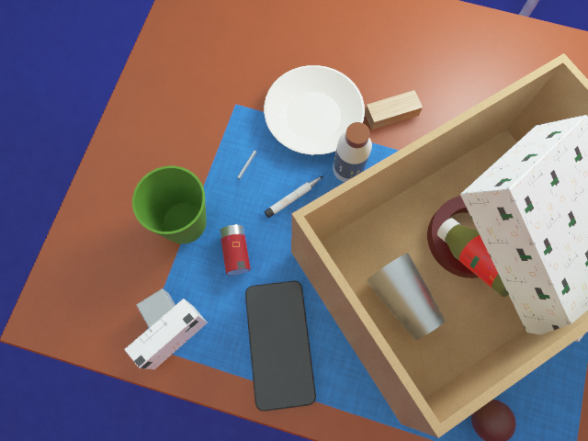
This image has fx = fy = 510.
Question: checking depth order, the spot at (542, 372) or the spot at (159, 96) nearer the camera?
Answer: spot at (542, 372)

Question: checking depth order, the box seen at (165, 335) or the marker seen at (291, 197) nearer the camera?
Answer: box

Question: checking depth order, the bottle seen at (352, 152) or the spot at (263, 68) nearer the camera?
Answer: bottle seen at (352, 152)

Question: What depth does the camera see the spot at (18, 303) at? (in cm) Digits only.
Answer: 68.4

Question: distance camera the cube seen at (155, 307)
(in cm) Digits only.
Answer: 64.6

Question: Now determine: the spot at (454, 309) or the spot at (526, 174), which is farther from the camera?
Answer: spot at (454, 309)

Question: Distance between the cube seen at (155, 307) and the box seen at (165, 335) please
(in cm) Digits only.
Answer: 5.7

